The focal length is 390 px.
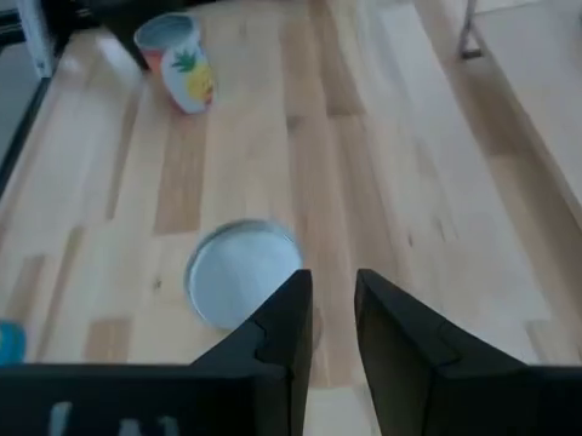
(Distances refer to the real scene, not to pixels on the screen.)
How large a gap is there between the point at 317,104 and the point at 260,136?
0.07 metres

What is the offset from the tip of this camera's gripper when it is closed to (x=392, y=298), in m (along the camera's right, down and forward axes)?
(0.009, -0.002, -0.024)

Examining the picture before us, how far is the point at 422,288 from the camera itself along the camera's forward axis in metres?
0.29

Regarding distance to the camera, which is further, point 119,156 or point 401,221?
point 119,156

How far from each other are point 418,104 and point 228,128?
201 millimetres

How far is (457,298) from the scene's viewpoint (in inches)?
11.23

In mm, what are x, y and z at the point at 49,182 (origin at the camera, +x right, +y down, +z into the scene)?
(-262, -39, 429)

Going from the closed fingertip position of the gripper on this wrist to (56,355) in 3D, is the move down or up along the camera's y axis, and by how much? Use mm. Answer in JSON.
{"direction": "down", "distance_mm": 90}

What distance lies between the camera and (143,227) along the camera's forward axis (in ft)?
1.22

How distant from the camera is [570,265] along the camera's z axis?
0.930 ft

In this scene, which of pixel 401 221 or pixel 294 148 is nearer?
pixel 401 221

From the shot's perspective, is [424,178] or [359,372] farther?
[424,178]

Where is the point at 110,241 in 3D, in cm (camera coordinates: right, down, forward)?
(-16.8, 2.2, 36.9)

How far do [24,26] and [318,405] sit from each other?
1.977 feet

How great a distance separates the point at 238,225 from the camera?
0.23 metres

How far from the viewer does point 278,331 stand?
7.0 cm

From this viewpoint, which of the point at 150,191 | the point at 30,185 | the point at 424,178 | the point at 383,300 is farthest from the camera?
the point at 30,185

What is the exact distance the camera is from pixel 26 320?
337 millimetres

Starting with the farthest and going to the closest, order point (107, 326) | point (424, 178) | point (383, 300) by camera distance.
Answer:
point (424, 178) → point (107, 326) → point (383, 300)

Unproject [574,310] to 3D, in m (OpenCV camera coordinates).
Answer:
(0.196, 0.064, 0.266)

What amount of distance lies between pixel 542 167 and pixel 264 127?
0.27 m

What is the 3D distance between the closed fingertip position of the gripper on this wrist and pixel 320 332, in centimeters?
19.2

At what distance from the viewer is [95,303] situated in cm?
33.5

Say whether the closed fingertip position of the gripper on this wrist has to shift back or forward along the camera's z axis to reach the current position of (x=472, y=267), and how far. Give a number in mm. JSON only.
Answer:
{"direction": "forward", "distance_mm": 187}

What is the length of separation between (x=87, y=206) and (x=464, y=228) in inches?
14.03

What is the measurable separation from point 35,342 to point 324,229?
0.26 meters

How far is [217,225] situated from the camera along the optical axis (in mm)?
359
